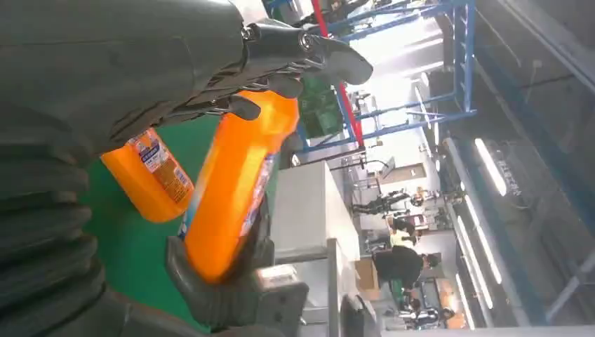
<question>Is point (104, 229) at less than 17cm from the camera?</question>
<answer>no</answer>
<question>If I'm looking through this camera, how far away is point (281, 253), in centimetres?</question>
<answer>The depth is 154.2cm.</answer>
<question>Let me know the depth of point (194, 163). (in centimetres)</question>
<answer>That's 58.5cm.</answer>
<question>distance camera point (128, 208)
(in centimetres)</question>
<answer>Its depth is about 41.4cm.</answer>
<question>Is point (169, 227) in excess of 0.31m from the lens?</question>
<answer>yes</answer>
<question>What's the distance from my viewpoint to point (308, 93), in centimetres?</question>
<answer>266.6cm.</answer>
